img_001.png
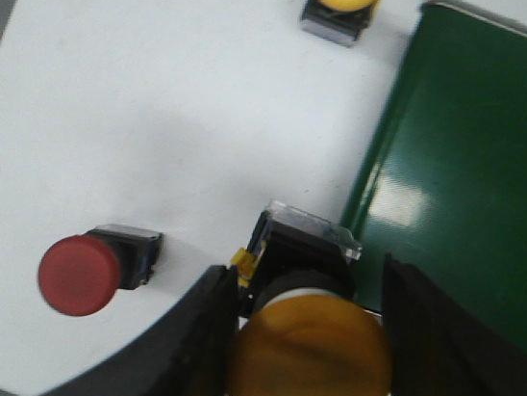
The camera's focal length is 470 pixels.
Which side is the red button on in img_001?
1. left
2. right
1
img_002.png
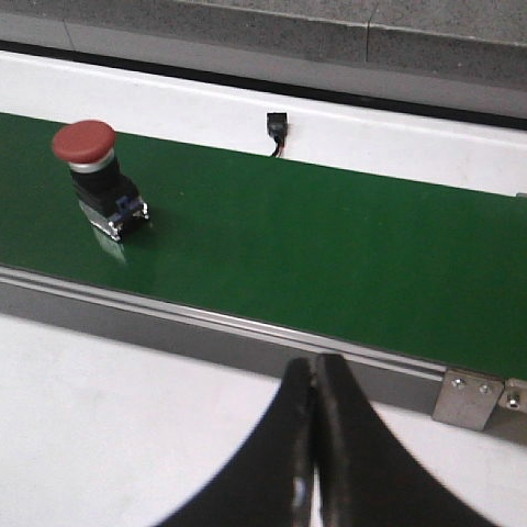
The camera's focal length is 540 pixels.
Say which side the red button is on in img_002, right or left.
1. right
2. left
2
